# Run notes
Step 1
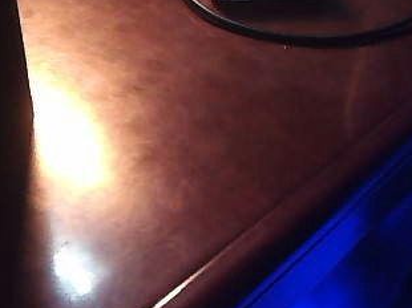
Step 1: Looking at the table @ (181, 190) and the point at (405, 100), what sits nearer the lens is the table @ (181, 190).
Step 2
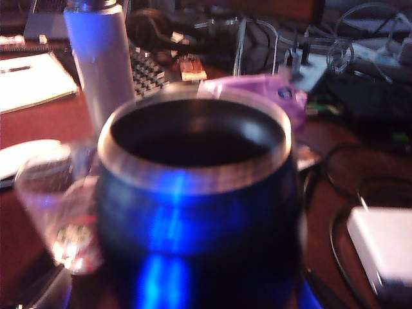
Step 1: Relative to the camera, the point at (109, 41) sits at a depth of 0.360m.
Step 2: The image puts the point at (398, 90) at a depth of 0.527m.
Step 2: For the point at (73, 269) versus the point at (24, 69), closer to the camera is the point at (73, 269).
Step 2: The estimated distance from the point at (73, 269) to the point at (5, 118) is 0.383m.
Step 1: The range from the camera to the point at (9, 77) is 0.268m.
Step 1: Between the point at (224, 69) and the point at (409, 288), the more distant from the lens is the point at (409, 288).
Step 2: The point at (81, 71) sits 0.375m from the camera.
